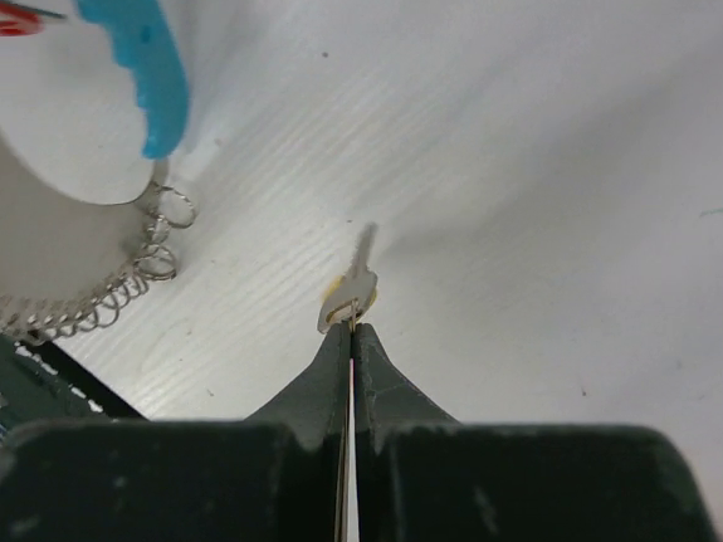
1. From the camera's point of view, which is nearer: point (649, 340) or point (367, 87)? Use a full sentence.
Depth-wise, of point (649, 340) and point (367, 87), the nearer is point (367, 87).
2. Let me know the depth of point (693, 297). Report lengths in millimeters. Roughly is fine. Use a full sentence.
The z-distance from the camera to point (693, 297) is 240 millimeters.
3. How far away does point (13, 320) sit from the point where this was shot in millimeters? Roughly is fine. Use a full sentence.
Along the camera's viewing axis, point (13, 320) is 163 millimeters out.
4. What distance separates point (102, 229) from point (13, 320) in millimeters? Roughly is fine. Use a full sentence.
The distance from point (102, 229) to point (13, 320) is 51 millimeters.
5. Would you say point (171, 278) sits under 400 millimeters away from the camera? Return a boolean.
True
